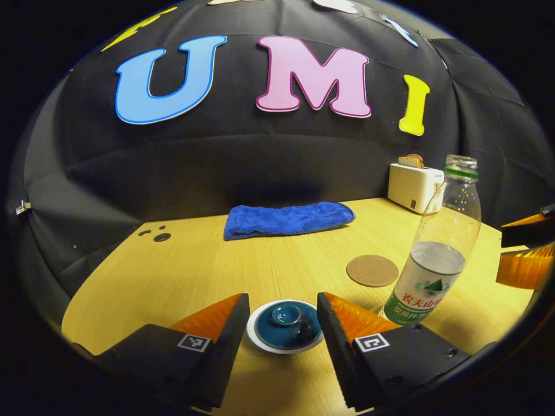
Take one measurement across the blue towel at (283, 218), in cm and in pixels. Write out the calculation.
True span ≈ 34.5 cm
Edges: (225, 223), (354, 213)
Span in the image = sqrt((354 - 225)^2 + (223 - 213)^2) = 129 px
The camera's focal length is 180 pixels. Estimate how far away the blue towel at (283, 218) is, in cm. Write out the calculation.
Depth = focal length * true span / span in the image = 180 * 34.5 / 129 = 48.1 cm
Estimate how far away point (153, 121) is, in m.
0.342
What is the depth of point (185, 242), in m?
0.426
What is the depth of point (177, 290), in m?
0.252
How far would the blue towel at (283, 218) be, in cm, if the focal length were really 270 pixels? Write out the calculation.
Depth = focal length * true span / span in the image = 270 * 34.5 / 129 = 72.2 cm
